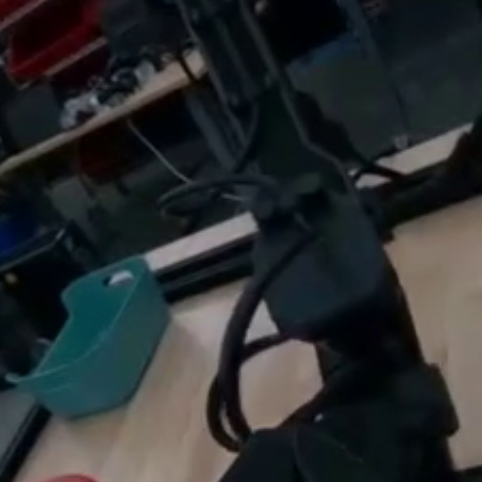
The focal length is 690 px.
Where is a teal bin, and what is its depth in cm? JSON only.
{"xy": [84, 380], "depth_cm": 75.5}
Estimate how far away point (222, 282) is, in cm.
87.0
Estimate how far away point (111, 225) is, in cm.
394.3
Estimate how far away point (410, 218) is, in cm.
75.5
